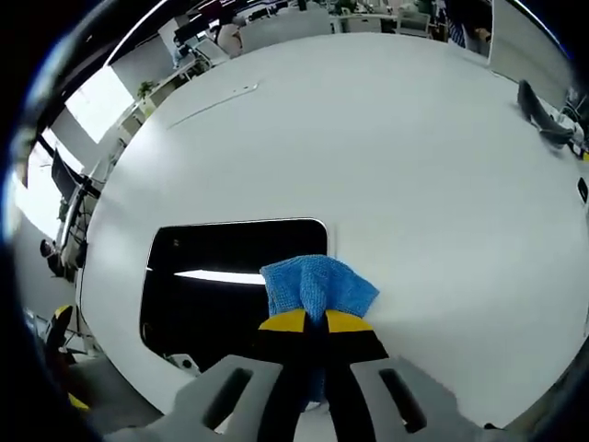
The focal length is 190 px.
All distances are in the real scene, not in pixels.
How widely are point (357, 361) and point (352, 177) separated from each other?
6.21 inches

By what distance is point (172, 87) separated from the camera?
2617mm

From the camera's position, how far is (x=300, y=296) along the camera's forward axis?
112mm

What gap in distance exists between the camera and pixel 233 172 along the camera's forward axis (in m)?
0.219

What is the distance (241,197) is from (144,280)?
174 millimetres

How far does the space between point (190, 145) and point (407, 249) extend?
361mm

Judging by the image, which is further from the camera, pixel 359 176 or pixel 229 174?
pixel 229 174

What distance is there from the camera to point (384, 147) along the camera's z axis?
7.48 inches

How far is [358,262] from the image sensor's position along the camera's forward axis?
14.5 centimetres

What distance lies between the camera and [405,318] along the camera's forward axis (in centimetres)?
12.0

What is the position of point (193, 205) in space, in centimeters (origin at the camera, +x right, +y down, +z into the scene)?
(-13.9, -2.3, 21.1)

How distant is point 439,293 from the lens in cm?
12.1

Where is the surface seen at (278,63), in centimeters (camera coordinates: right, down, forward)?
(-7.9, -46.4, 41.0)

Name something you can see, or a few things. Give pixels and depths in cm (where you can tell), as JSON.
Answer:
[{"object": "blue cloth", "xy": [317, 285], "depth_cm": 11.2}, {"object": "mirror", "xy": [216, 276]}, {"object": "white counter", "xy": [386, 147], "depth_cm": 18.9}]

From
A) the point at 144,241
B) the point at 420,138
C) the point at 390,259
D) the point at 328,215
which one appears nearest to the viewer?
the point at 390,259

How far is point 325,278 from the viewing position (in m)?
0.116

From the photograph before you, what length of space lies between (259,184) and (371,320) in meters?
0.168

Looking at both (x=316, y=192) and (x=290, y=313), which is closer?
(x=290, y=313)
